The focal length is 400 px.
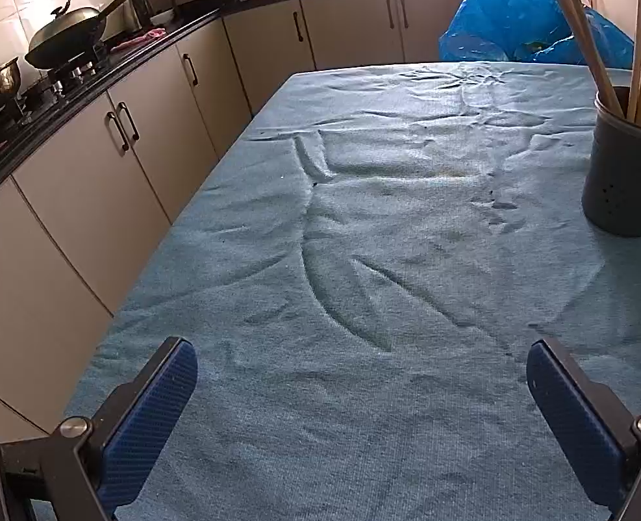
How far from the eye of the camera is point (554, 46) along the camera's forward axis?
0.521 metres

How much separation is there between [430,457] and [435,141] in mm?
319

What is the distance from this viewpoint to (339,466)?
19.7 cm

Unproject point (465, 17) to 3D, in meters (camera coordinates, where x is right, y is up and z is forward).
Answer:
(0.285, 0.489, 0.660)

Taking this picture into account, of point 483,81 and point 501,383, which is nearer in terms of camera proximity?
point 501,383

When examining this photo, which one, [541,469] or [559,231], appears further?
[559,231]

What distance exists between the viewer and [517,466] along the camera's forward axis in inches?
6.74

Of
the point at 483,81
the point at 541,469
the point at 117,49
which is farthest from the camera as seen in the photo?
the point at 117,49

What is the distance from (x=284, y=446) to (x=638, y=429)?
190mm

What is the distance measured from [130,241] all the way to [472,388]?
43.12 inches

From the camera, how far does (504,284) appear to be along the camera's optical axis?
0.839ft

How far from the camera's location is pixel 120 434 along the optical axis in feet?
0.244

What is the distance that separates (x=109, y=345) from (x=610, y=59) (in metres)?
0.854

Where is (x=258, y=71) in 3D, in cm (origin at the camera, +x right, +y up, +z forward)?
(-28.3, 80.9, 157.8)

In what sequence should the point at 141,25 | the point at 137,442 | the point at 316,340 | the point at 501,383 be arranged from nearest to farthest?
the point at 137,442, the point at 501,383, the point at 316,340, the point at 141,25

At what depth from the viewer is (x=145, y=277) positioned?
34.2 centimetres

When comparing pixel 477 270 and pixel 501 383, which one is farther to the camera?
pixel 477 270

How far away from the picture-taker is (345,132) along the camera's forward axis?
45.1cm

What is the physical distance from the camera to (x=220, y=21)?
140.4 centimetres

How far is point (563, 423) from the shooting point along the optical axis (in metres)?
0.081

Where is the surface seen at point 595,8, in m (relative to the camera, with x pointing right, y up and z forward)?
(0.878, 0.807, 0.868)

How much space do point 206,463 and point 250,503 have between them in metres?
0.039

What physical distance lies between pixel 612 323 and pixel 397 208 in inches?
7.86
